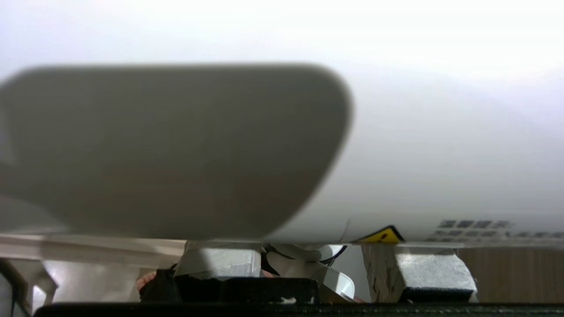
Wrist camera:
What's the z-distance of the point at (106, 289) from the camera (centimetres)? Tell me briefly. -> The point at (106, 289) has a depth from the camera of 88.9 centimeters.
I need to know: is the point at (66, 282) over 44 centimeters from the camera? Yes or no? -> yes
